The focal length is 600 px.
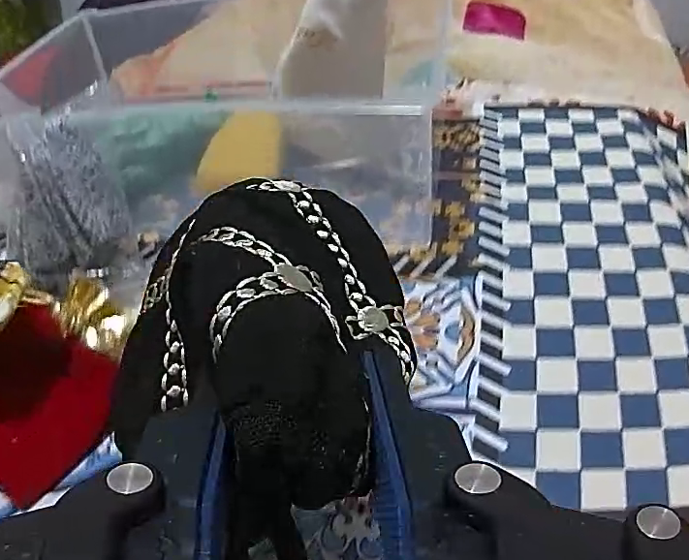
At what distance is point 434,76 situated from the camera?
0.713 ft

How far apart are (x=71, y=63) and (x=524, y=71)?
0.47 metres

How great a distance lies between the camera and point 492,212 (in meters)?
0.27

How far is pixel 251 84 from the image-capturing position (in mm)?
372

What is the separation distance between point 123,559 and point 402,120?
0.18 meters

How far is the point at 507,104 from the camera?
335mm

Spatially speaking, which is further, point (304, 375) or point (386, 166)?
point (386, 166)

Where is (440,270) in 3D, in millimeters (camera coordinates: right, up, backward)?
(40, 3, -246)

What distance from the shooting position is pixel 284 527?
102mm

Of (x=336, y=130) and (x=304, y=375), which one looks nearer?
(x=304, y=375)

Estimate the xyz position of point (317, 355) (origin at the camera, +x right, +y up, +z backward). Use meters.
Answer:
(-0.005, -0.013, -0.103)

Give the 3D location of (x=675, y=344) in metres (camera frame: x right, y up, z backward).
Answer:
(0.125, -0.027, -0.201)

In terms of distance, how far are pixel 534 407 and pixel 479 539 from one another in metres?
0.13

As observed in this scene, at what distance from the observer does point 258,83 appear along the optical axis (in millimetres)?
370

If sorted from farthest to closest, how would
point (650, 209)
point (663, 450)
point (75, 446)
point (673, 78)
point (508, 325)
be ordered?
point (673, 78)
point (650, 209)
point (508, 325)
point (75, 446)
point (663, 450)

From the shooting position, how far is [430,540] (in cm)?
7.2

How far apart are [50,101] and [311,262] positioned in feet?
0.96

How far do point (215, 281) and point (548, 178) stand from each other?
0.21 m

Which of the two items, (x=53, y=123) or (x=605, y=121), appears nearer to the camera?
(x=53, y=123)

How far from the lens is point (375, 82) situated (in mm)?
256

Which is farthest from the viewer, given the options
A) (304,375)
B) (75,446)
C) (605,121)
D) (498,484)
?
(605,121)

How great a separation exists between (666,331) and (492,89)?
0.29 metres

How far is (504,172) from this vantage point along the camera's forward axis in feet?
0.95
